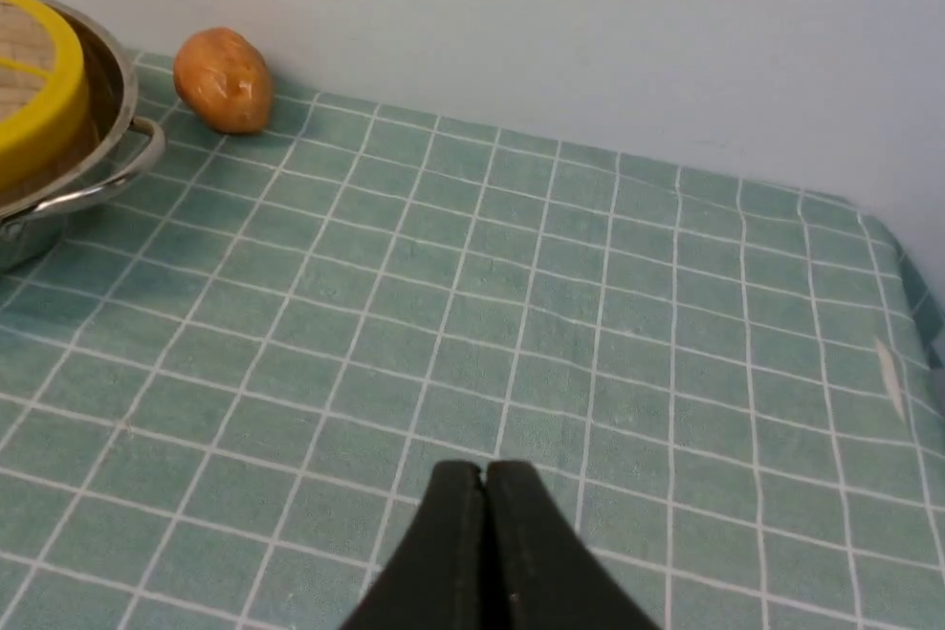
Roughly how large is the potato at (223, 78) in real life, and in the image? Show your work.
Real span ≈ 8.1 cm
Opposite edges: (186, 41), (267, 122)
Span in pixels = √((267 − 186)² + (122 − 41)²) = 115 px
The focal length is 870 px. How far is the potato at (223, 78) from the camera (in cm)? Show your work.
Depth = focal length × real span / span in pixels = 870 × 8.1 / 115 = 61.3 cm
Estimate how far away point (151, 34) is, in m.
0.682
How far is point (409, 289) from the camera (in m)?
0.544
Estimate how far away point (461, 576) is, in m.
0.086
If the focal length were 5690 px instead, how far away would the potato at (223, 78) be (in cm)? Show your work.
Depth = focal length × real span / span in pixels = 5690 × 8.1 / 115 = 400.8 cm
